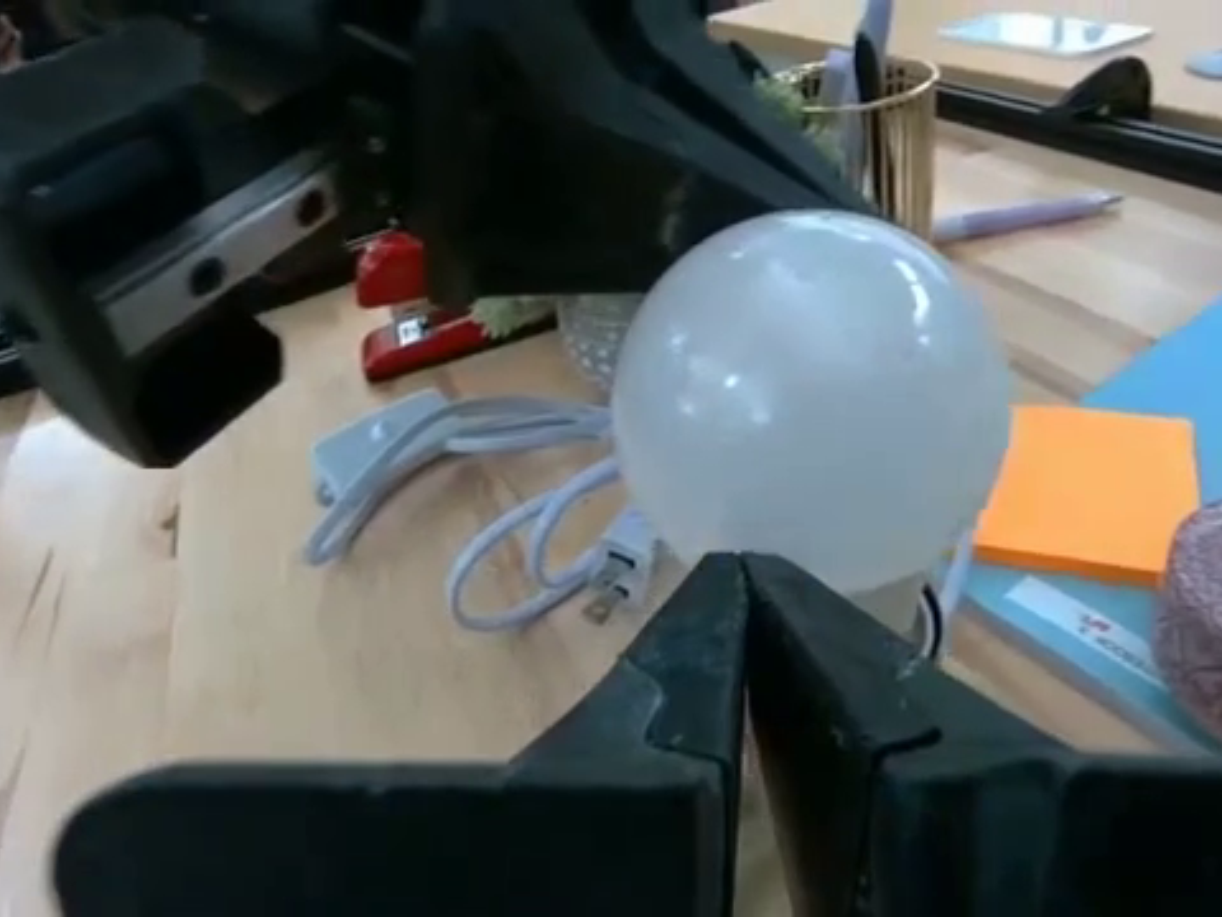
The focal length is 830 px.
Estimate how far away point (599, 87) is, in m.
0.132
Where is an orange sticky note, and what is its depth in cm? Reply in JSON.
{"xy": [1093, 497], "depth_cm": 25.5}
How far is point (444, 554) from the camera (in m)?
0.309
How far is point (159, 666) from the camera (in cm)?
28.6
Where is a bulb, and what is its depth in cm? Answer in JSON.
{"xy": [810, 398], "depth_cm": 11.8}
